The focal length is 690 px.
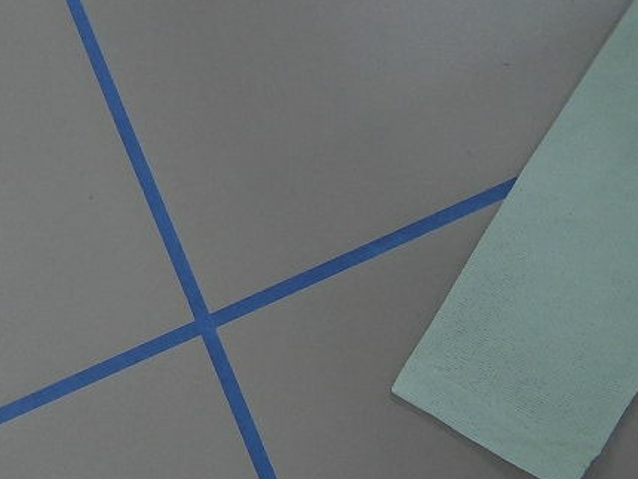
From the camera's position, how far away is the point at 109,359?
43.8 centimetres

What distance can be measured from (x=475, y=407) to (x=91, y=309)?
0.252 m

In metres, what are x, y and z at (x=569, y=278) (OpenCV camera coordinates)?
(0.157, 0.024, 0.441)

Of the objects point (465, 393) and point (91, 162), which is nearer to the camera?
point (465, 393)

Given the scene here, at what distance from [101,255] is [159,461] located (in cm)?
14.0

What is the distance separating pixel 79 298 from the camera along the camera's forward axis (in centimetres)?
45.0

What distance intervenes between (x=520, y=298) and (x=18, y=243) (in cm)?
33.3

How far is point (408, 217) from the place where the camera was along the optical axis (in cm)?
45.6

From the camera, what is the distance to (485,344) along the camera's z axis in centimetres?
43.2

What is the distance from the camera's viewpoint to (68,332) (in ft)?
1.455

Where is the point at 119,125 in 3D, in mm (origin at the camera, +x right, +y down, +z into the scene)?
(-140, -80, 481)

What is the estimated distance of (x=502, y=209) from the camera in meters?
0.455

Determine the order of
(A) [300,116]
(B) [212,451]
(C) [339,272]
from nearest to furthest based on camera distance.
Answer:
(B) [212,451] < (C) [339,272] < (A) [300,116]

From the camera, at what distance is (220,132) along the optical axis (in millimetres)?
477

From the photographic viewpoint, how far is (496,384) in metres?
0.425

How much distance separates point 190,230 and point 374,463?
0.190m

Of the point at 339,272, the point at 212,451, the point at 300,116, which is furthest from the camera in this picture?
the point at 300,116

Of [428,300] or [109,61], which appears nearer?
[428,300]

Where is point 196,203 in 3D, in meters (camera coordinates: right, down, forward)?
(-0.083, -0.024, 0.464)

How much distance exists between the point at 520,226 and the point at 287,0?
23.0cm

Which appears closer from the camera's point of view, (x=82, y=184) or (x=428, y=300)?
(x=428, y=300)

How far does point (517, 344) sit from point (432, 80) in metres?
0.187

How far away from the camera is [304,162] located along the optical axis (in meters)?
0.469
